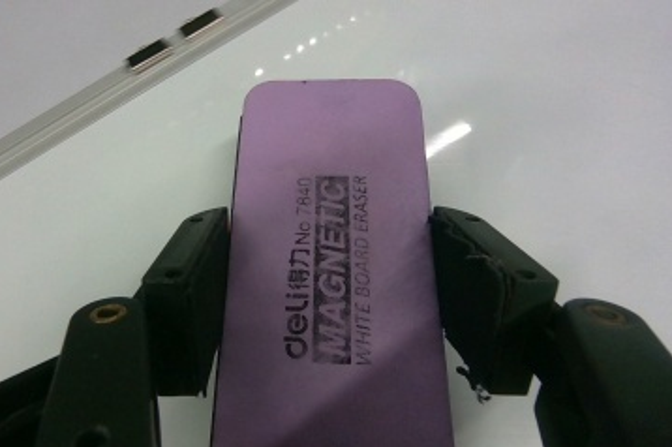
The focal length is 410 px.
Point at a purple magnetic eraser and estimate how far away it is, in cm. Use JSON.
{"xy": [331, 384], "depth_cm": 7.9}
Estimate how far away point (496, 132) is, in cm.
13.8
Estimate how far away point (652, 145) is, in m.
0.13
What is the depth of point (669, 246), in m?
0.12
